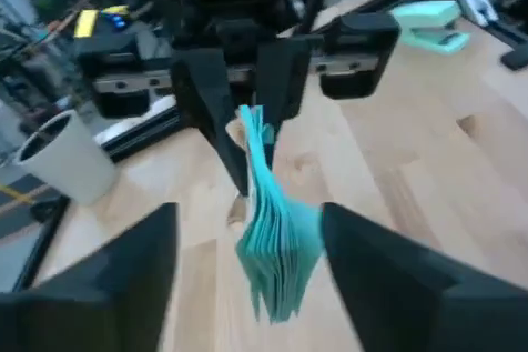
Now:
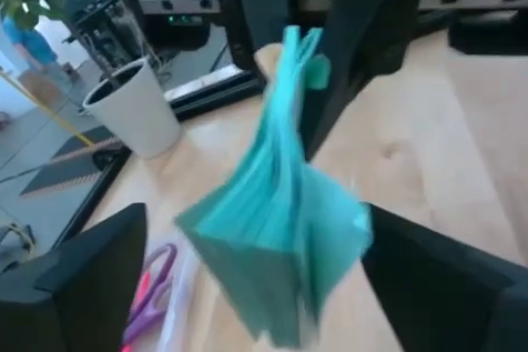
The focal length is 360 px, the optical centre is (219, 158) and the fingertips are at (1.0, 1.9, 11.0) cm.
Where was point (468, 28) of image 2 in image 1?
[330, 79]
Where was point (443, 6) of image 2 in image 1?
[317, 73]
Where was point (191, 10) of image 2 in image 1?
[141, 87]
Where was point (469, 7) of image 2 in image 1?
[332, 73]
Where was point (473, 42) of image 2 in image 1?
[336, 92]
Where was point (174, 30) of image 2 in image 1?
[121, 99]
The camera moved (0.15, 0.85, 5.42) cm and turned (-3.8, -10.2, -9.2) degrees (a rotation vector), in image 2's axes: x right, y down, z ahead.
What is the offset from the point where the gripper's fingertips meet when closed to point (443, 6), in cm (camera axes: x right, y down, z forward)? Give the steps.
In image 1: (317, 73)
Lens distortion: small
With the camera's turn undone = (317, 73) rotated by (3.8, 10.2, 9.2) degrees = (408, 64)
Parallax in y = 64 - 6 = 58 px
Pixels from centre = 64 - 158 = -94 px
Depth = (focal length * move down - pixels from centre * move ahead) / parallax = (360 * 0.85 - (-94) * 5.42) / 58 = (306 - (-509.48)) / 58 = 815.48 / 58 = 14.1 cm
Right of the camera = (x - centre x) * depth / focal length = (443 - 219) * 14.1 / 360 = 8.8 cm
Down from the camera = (y - centre y) * depth / focal length = (6 - 158) * 14.1 / 360 = -6.0 cm
From the fingertips = (right, down, depth) - fingertips = (8.8, -6.0, 14.1) - (1.0, 1.9, 11.0) = (7.8, -7.9, 3.1) cm
If I closed now, would that point be between the fingertips? no
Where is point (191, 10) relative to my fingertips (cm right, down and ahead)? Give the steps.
In image 1: (141, 87)
Lens distortion: small
With the camera's turn undone = (141, 87) rotated by (3.8, 10.2, 9.2) degrees = (219, 57)
Parallax in y = 57 - 10 = 47 px
Pixels from centre = 57 - 158 = -101 px
Depth = (focal length * move down - pixels from centre * move ahead) / parallax = (360 * 0.85 - (-101) * 5.42) / 47 = (306 - (-547.42)) / 47 = 853.42 / 47 = 18.2 cm
Right of the camera = (x - centre x) * depth / focal length = (191 - 219) * 18.2 / 360 = -1.4 cm
Down from the camera = (y - centre y) * depth / focal length = (10 - 158) * 18.2 / 360 = -7.5 cm
From the fingertips = (right, down, depth) - fingertips = (-1.4, -7.5, 18.2) - (1.0, 1.9, 11.0) = (-2.4, -9.4, 7.2) cm
If I closed now, would that point be between the fingertips? no
